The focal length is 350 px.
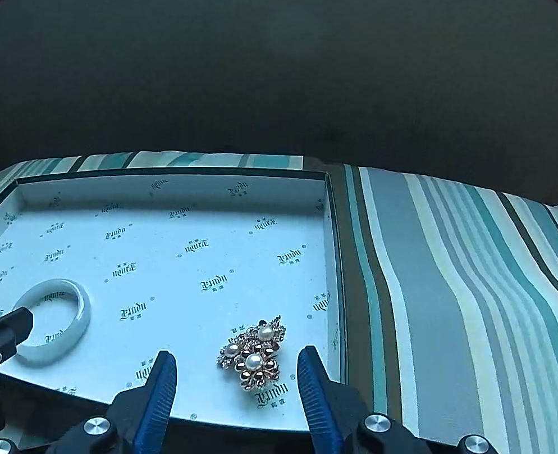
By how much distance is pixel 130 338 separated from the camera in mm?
190

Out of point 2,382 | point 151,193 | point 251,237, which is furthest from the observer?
point 151,193

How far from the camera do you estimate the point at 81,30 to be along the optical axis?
19.48 inches

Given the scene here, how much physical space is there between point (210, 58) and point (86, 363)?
0.533 metres

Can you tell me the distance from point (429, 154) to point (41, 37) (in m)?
0.806

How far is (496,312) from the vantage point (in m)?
0.216

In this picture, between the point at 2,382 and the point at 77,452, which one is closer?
the point at 77,452

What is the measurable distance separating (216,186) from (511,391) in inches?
10.84

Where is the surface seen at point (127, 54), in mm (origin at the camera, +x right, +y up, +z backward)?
(-266, 331, -536)

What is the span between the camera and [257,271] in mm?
238

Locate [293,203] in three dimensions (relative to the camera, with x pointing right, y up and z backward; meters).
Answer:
(0.013, 0.020, -0.292)

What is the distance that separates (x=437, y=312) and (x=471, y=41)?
525 millimetres

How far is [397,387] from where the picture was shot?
172mm

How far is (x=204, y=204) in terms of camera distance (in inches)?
11.62

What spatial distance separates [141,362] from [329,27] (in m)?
0.551

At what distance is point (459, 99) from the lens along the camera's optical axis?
1.803ft

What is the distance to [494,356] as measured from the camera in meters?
0.187

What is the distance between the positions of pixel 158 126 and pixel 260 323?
21.73 inches

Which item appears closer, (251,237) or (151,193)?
(251,237)

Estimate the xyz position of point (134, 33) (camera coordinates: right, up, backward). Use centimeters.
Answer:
(-24.3, 35.9, -51.0)

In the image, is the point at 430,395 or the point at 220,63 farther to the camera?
the point at 220,63

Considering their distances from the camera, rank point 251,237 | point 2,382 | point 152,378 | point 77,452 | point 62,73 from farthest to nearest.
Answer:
point 62,73 > point 251,237 > point 2,382 > point 152,378 > point 77,452

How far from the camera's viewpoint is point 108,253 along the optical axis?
0.815 ft
